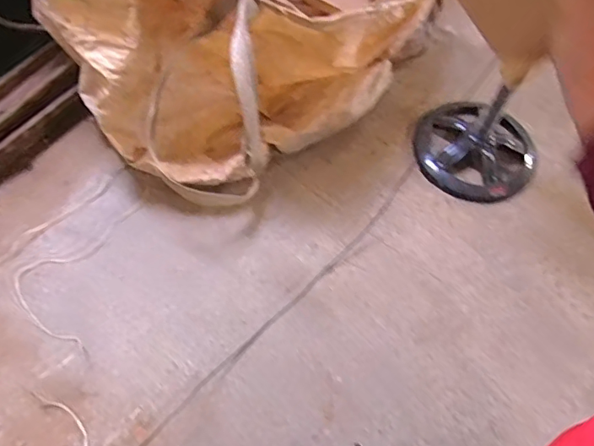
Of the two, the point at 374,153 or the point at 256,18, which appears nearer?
the point at 256,18

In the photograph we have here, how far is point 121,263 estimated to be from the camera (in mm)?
1486

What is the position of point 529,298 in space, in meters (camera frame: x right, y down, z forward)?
(0.688, 0.223, 1.494)

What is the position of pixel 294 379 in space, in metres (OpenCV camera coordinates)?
(-0.006, 0.422, 1.361)

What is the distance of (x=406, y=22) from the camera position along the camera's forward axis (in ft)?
5.096

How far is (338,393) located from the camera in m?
1.353

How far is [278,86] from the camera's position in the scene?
5.353ft

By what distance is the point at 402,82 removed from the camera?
181.1cm

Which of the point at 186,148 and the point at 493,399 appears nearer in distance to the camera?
the point at 493,399

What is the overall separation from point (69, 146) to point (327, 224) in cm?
90.7

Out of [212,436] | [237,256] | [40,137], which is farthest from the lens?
[40,137]

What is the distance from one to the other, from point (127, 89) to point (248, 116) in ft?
1.406

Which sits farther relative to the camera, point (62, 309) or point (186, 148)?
point (186, 148)

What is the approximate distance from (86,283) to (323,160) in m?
0.837

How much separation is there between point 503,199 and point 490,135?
9.00 inches

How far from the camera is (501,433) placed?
1.317 meters

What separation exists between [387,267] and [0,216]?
4.068ft

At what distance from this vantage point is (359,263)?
1516 millimetres

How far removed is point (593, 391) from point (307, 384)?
777 millimetres

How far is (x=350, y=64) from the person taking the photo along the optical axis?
4.985ft

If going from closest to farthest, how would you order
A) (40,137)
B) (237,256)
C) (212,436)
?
(212,436), (237,256), (40,137)

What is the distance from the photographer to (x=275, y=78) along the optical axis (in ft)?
5.276

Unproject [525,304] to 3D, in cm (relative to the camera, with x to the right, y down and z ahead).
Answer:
(67.2, 24.0, 148.7)
